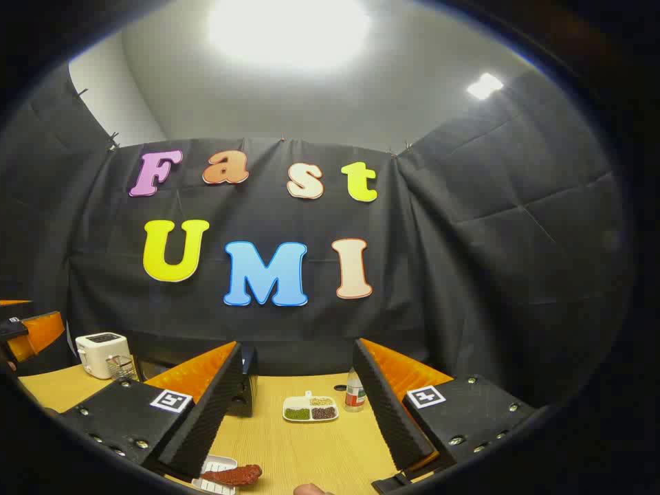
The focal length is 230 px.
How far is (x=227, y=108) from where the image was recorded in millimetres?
1807

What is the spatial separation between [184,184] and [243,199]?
1.066ft

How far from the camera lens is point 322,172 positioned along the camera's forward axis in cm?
110.0

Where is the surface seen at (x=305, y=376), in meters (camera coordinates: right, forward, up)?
(-0.073, 0.717, -0.564)

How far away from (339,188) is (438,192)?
507 mm

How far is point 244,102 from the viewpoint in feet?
5.821

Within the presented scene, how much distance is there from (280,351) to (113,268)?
88.6 centimetres

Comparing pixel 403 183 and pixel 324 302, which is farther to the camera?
pixel 403 183

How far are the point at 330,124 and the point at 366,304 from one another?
2221mm

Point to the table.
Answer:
(292, 447)

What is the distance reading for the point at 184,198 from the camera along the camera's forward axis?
84.4 cm

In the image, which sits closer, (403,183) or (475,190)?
(475,190)

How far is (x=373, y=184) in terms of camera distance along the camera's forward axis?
1165mm

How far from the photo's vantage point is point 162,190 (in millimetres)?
815

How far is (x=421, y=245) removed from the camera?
0.986 metres

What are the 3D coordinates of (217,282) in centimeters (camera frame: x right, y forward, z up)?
(-44.5, 79.0, -15.9)

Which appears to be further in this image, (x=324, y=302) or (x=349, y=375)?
(x=324, y=302)

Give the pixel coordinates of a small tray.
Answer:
[220, 463]

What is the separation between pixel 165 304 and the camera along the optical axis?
0.698 meters
